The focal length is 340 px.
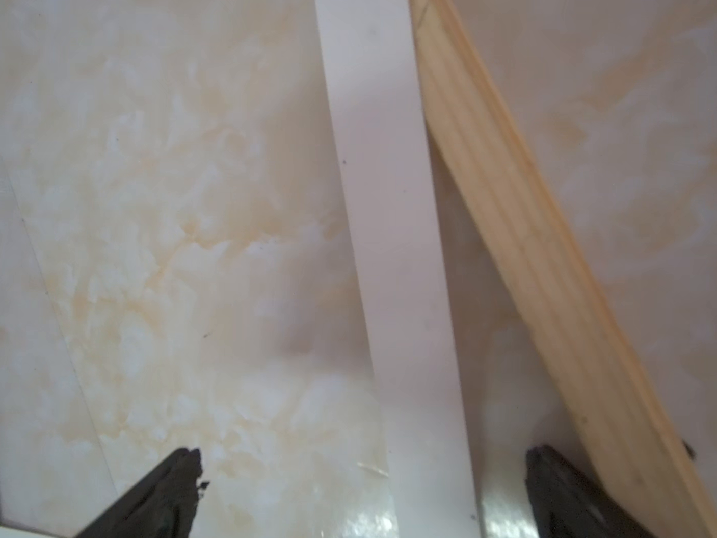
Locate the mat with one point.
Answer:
(382, 231)

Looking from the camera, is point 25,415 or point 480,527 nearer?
point 480,527

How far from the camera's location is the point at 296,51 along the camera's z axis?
119mm

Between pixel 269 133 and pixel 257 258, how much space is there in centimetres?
4.3

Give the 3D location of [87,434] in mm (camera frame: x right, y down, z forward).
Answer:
(-137, 78, 172)

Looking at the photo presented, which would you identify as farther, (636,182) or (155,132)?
(155,132)

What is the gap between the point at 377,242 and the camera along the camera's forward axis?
10.1cm

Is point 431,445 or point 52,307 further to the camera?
point 52,307

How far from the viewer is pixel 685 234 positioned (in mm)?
82

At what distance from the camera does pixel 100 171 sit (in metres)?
0.160

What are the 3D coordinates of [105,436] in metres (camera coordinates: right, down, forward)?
(-0.123, 0.077, 0.167)

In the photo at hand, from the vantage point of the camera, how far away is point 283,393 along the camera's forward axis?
0.418ft

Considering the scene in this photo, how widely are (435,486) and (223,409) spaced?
0.283 feet

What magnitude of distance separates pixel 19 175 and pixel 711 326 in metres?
0.291

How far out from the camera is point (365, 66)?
0.095 metres

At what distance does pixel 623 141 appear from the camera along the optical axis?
8.6cm

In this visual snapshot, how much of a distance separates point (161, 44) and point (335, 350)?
13.7 cm

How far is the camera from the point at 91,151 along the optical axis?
161 mm
